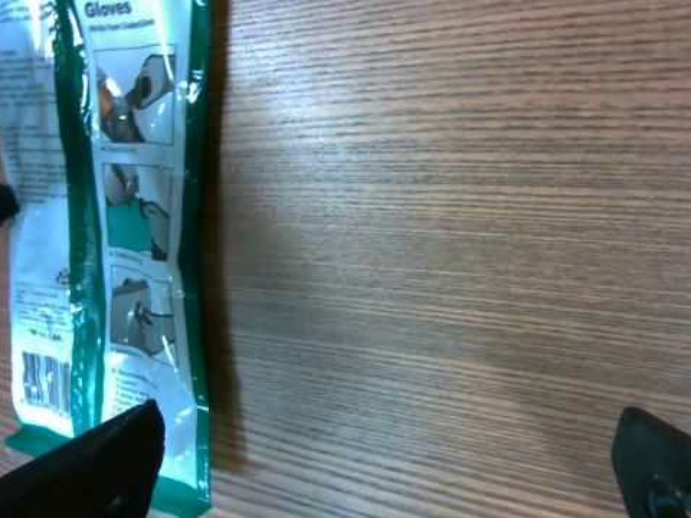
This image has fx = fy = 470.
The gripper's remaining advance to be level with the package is 14.7 cm.
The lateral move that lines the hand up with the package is 12.9 cm left.
